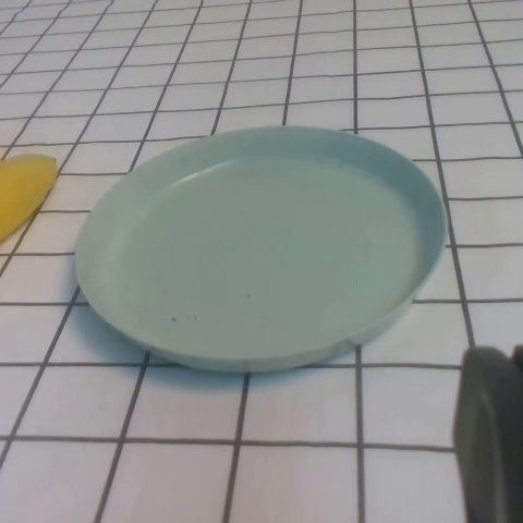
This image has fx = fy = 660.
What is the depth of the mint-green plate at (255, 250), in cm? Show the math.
Physical size ≈ 18.5 cm
Opposite edges: (79, 280), (444, 219)
Apparent size = √((444 - 79)² + (280 - 219)²) = 370 px
Depth = focal length · physical size / apparent size = 660 · 18.5 / 370 = 33.0 cm
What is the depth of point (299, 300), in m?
0.322
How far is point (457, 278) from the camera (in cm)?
32.6
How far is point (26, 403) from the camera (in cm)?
29.7
